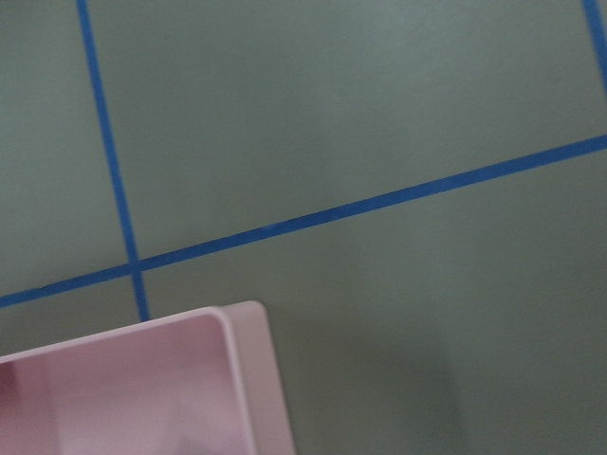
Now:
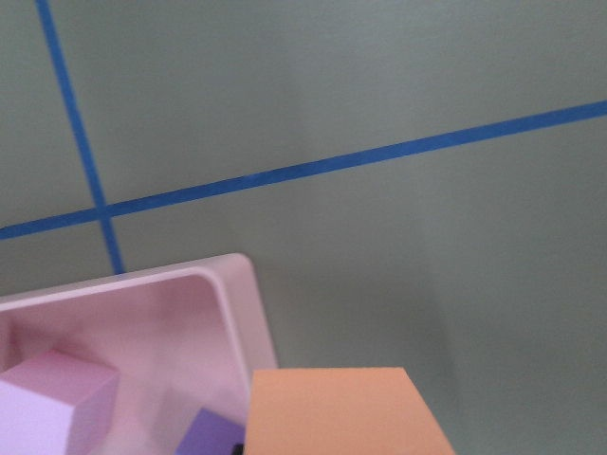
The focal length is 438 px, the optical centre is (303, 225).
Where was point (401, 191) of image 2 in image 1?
[408, 233]
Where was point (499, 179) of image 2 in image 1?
[500, 217]
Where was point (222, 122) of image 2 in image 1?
[241, 180]
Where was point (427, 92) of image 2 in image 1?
[424, 143]
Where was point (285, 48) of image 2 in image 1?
[295, 114]
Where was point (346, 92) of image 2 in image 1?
[351, 147]
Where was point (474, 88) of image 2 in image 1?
[467, 136]
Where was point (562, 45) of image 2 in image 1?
[544, 93]
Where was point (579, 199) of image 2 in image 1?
[580, 232]
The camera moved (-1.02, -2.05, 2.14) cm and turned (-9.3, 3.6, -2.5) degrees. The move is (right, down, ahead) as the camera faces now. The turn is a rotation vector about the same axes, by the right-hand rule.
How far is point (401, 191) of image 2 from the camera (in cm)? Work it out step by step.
Match in image 1: (408, 233)
Lens distortion: small
Corrected for the turn = (408, 233) rotated by (9.3, -3.6, 2.5) degrees = (381, 166)
Parallax in y = 166 − 191 = -25 px
Pixels from centre = 166 − 225 = -59 px
Depth = (focal length × move down − pixels from centre × move ahead) / parallax = (438 × (-2.05) − (-59) × 2.14) / (-25) = (-897.9 − (-126.26)) / (-25) = -771.64 / (-25) = 30.9 cm
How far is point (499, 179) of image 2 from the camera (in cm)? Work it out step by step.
Match in image 1: (500, 217)
Lens distortion: small
Corrected for the turn = (500, 217) rotated by (9.3, -3.6, 2.5) degrees = (472, 154)
Parallax in x = 472 − 499 = -27 px
Pixels from centre = 472 − 303 = 169 px
Depth = (focal length × move right − pixels from centre × move ahead) / parallax = (438 × (-1.02) − 169 × 2.14) / (-27) = (-446.76 − 361.66) / (-27) = -808.42 / (-27) = 29.9 cm
